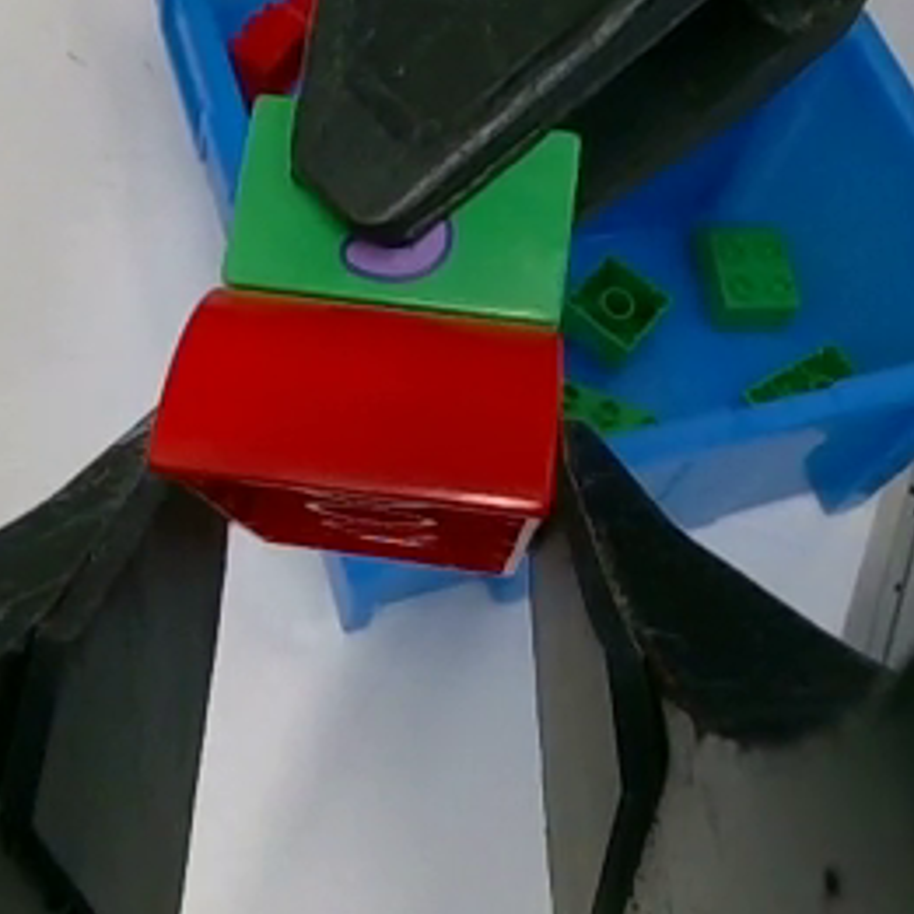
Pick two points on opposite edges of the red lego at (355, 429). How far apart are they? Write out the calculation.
Actual span ~ 3.4 cm
Edge pixels: (162, 403), (554, 457)
Apparent span = sqrt((554 - 162)**2 + (457 - 403)**2) = 396 px
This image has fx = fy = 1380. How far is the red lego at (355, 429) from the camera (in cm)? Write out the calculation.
Depth = focal length * actual span / apparent span = 1380 * 3.4 / 396 = 11.8 cm
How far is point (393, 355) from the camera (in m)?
0.12
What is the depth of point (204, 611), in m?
0.13
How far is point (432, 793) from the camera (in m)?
0.44
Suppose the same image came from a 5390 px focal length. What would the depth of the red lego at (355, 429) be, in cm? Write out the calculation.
Depth = focal length * actual span / apparent span = 5390 * 3.4 / 396 = 46.3 cm
